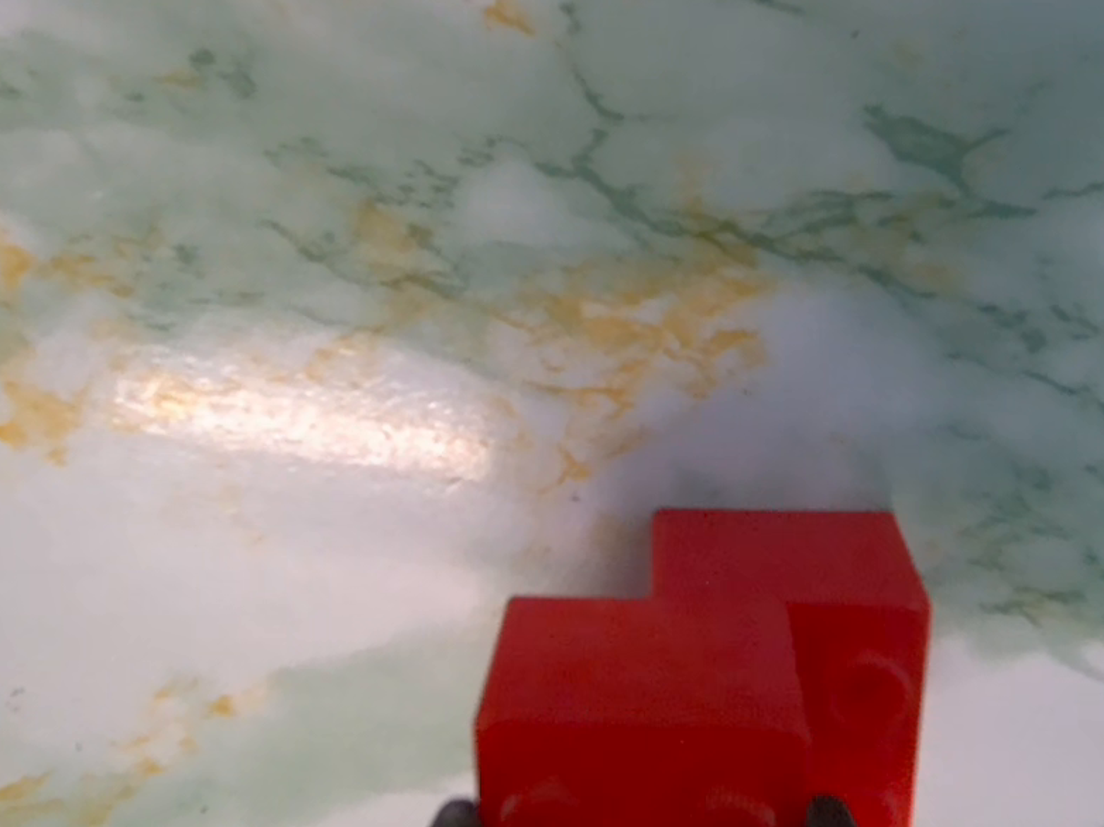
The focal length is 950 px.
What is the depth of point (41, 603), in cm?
13.1
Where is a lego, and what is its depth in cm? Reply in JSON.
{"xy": [637, 730], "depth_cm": 8.3}
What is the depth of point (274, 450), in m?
0.124
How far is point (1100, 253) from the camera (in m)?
0.113
